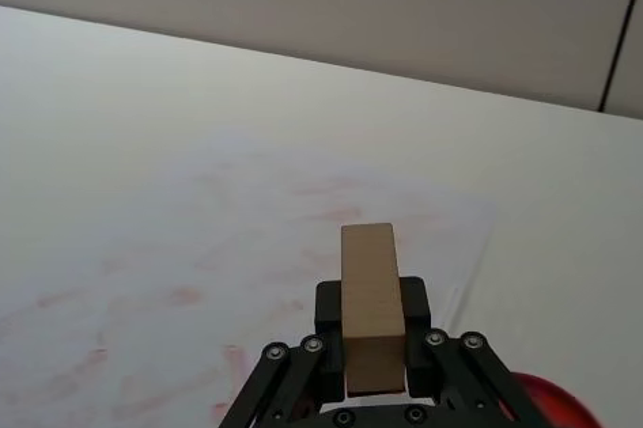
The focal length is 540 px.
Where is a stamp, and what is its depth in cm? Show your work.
Location: (371, 292)
Edge pixels: (367, 225), (376, 392)
Size in the image = sqrt((376 - 367)^2 + (392 - 225)^2) = 167 px
True size: about 5.1 cm
Distance = focal length * true size / size in the image = 540 * 5.1 / 167 = 16.5 cm
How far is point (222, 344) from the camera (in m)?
0.245
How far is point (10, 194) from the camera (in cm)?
33.4
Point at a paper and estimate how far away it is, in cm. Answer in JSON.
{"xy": [167, 280], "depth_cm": 27.7}
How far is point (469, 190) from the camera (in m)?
0.341
